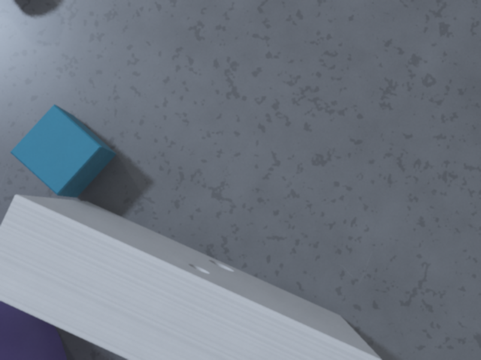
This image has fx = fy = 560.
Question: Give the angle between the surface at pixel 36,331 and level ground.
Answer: 87 deg.

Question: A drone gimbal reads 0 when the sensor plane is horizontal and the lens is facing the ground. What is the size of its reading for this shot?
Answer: 4 deg.

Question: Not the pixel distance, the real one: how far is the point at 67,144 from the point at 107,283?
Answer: 4.5 in.

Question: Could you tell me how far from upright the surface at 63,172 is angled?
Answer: 90 deg.

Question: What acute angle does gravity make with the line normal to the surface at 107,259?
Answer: 0 deg.

